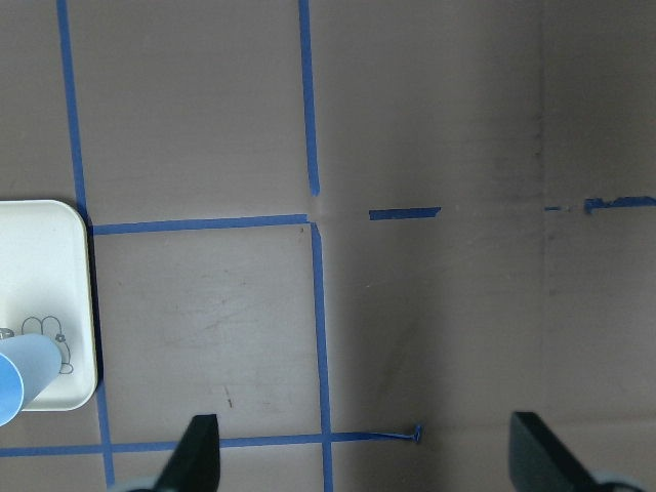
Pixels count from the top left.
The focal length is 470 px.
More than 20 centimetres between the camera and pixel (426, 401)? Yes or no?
Yes.

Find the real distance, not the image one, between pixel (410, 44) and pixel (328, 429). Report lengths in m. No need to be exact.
0.41 metres.

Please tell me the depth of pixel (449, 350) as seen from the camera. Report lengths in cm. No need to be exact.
51 centimetres.

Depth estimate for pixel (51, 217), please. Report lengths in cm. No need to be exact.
49 centimetres.

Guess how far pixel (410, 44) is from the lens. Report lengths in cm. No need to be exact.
48 centimetres.

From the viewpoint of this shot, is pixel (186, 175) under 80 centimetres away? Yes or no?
Yes.

